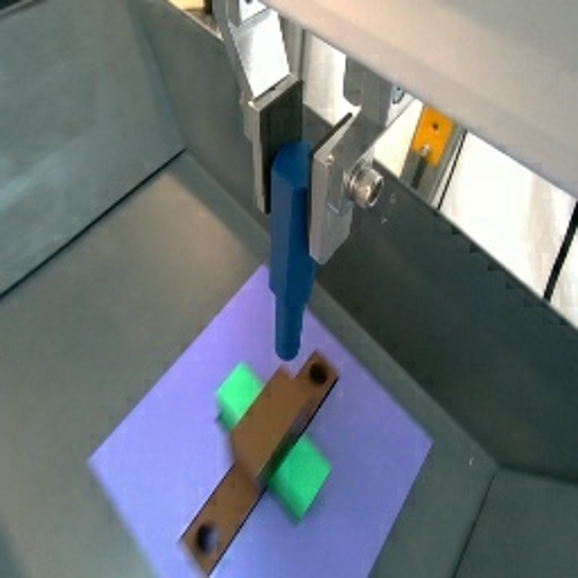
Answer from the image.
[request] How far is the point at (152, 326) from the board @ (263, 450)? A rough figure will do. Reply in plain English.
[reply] The distance of the point at (152, 326) from the board @ (263, 450) is about 24 centimeters.
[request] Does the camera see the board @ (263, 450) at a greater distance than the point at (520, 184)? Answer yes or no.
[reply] No.
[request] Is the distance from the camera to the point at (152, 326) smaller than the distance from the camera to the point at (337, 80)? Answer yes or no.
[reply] Yes.
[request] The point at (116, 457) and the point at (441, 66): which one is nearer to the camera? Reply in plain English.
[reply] Of the point at (441, 66) and the point at (116, 457), the one nearer the lens is the point at (441, 66).
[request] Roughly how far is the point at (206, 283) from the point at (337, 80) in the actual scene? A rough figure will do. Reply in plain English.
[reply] The distance of the point at (206, 283) from the point at (337, 80) is about 29 centimeters.
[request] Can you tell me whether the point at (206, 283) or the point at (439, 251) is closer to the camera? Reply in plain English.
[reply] From the camera's viewpoint, the closer of the point at (206, 283) and the point at (439, 251) is the point at (439, 251).
